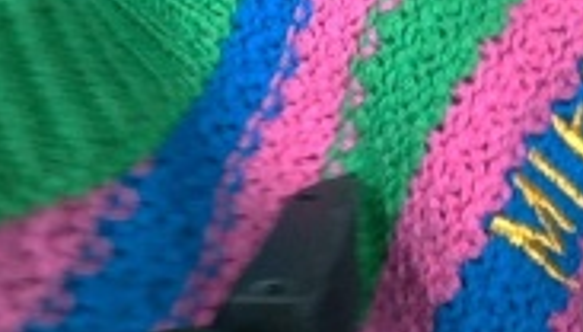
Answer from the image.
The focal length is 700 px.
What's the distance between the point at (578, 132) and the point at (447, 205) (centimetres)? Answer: 2.1
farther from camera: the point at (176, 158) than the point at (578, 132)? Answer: Yes.
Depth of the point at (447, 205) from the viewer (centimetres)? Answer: 9.4
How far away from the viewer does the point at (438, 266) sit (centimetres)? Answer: 9.4
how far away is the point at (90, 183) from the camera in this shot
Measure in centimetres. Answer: 10.3
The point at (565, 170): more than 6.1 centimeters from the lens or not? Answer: Yes.
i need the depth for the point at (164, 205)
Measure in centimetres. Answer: 10.6
